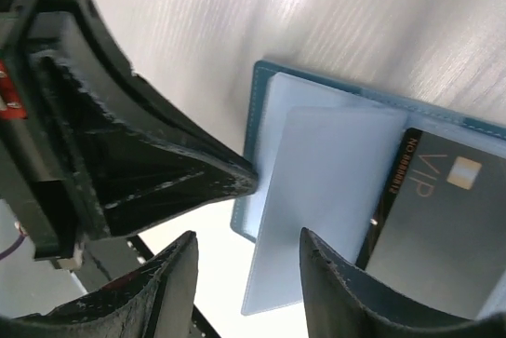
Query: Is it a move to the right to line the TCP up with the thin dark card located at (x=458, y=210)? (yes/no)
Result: yes
